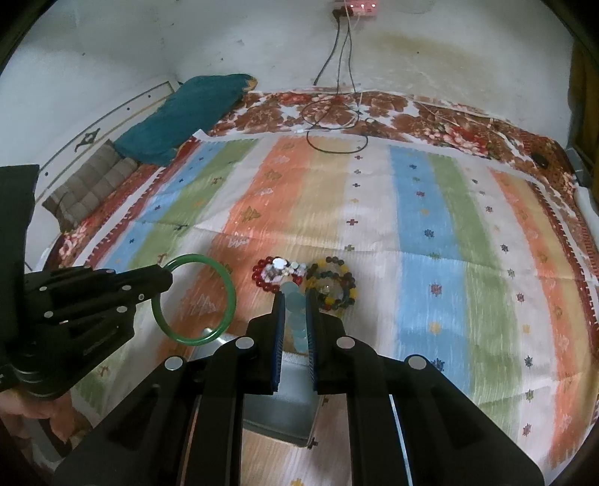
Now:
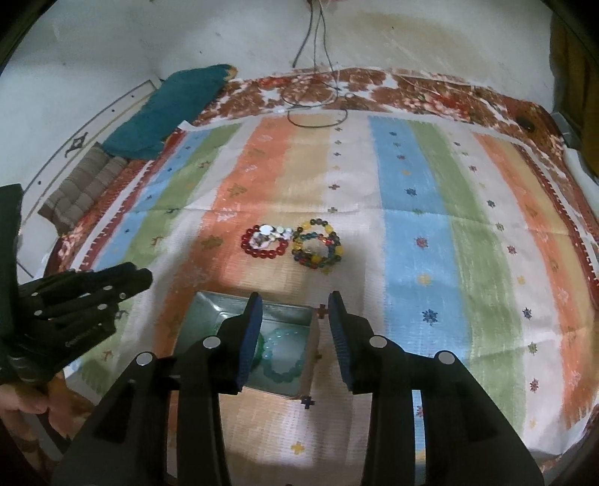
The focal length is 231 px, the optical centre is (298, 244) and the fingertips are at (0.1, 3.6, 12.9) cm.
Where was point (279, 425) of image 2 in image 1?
[280, 463]
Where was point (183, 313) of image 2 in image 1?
[186, 344]
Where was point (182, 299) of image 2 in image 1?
[186, 328]
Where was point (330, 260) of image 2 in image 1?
[344, 303]
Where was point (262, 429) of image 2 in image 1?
[264, 466]
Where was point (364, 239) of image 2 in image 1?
[380, 283]
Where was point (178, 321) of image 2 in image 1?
[180, 350]
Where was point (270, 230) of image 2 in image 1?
[284, 264]
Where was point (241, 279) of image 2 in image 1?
[250, 314]
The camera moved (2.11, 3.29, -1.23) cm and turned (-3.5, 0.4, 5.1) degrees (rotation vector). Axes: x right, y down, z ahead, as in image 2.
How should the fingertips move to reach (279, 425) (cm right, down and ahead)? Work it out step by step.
Same point in image 1: (280, 463)
Lens distortion: too large to triangulate
Depth by eye ≈ 19.3 cm
Right of the camera ≈ -2.2 cm
Down from the camera ≈ 19.7 cm
Offset = (right, down, depth) − fingertips = (-2.2, 19.7, 19.3) − (0.1, 3.6, 12.9) = (-2.3, 16.1, 6.4) cm
Between the fingers? no
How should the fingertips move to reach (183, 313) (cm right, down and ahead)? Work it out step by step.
Same point in image 1: (186, 344)
Lens distortion: too large to triangulate
Depth by eye ≈ 28.6 cm
Right of the camera ≈ -16.2 cm
Down from the camera ≈ 9.7 cm
Offset = (right, down, depth) − fingertips = (-16.2, 9.7, 28.6) − (0.1, 3.6, 12.9) = (-16.3, 6.1, 15.7) cm
Between the fingers? no
